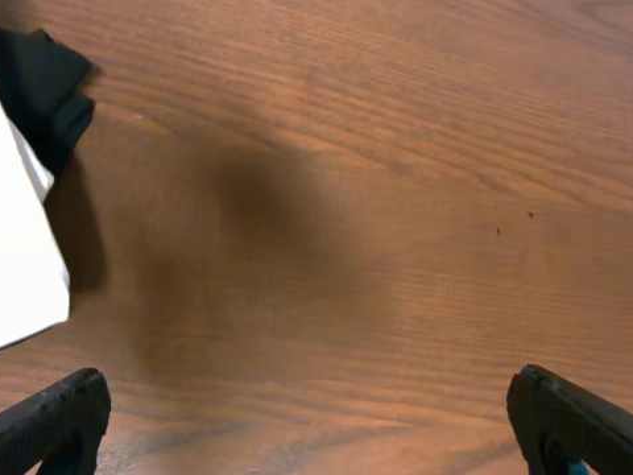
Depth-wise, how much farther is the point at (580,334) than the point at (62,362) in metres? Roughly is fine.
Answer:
0.10 m.
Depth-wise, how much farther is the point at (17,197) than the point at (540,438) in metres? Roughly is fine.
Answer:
0.10 m.
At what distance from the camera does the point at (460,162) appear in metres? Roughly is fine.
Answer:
0.35 m.
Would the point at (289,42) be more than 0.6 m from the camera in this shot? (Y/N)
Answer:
N.
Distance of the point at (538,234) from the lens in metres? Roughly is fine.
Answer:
0.35 m.
